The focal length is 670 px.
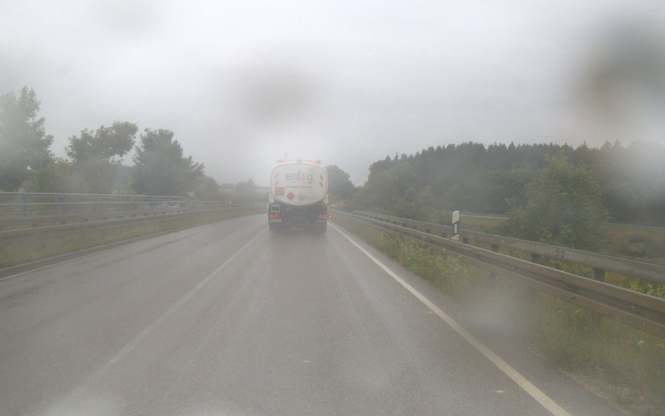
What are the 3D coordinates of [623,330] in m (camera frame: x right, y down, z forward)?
(3.12, 1.25, 7.31)

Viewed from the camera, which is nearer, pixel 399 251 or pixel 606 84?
pixel 606 84

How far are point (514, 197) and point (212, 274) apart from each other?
13.5 meters

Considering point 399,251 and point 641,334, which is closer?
point 641,334

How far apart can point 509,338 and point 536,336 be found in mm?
292

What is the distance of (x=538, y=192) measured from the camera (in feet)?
75.8

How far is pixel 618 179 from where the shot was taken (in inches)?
235

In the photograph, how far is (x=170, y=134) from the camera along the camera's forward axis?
60321 mm

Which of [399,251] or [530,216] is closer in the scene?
[399,251]

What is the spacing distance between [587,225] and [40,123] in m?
24.0

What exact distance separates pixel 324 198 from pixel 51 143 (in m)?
13.1

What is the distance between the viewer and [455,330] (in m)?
7.77

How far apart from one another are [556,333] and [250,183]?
21.2 metres

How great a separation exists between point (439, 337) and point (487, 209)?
6.18 metres

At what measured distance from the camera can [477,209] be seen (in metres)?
13.3

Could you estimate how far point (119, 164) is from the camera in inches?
1733

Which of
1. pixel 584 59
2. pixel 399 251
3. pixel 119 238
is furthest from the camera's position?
pixel 119 238

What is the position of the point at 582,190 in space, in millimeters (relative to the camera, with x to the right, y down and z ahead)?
(8533, -562, 23173)

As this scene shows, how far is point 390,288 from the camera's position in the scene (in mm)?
11386

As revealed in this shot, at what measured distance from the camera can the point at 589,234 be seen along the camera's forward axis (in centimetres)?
2181

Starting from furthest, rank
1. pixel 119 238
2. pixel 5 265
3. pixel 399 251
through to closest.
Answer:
pixel 119 238
pixel 399 251
pixel 5 265

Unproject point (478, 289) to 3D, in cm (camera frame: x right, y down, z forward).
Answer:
(207, 110, 964)

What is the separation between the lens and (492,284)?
1145 centimetres
